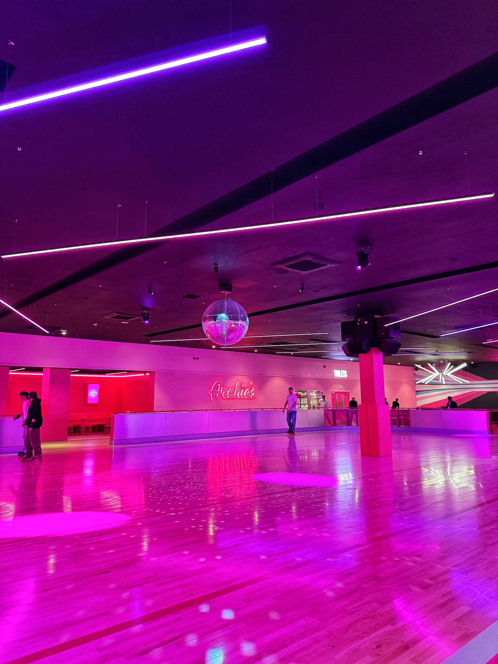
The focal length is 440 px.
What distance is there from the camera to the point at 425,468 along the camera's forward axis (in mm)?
8430

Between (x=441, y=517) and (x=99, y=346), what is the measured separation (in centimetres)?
1468

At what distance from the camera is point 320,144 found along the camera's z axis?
4.41 meters

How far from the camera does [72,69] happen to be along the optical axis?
3.35 meters

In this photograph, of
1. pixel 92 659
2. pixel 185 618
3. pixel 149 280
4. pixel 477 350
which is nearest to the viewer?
pixel 92 659

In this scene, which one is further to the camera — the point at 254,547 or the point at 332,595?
the point at 254,547

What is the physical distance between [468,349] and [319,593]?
67.6 ft

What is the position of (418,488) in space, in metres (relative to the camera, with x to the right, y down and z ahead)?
(2.49, 2.30, 6.46)

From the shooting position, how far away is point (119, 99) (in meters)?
3.56

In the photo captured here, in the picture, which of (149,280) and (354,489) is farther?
(149,280)

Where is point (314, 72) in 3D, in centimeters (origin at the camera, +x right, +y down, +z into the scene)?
(50, -199, 336)

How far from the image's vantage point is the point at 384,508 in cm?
523

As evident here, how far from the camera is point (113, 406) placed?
22.2 meters

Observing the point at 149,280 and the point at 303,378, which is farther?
the point at 303,378

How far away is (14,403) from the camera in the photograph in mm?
19922

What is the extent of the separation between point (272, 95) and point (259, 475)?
6.19m

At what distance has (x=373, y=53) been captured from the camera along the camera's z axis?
10.5ft

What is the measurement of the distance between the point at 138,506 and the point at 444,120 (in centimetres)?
529

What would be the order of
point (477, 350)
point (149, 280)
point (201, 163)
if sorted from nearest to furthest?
point (201, 163)
point (149, 280)
point (477, 350)

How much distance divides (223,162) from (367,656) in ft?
13.6

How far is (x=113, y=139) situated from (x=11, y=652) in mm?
3893

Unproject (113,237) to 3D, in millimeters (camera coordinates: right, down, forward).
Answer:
(-1996, -1390, 6488)

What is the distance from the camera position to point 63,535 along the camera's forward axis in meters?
4.20
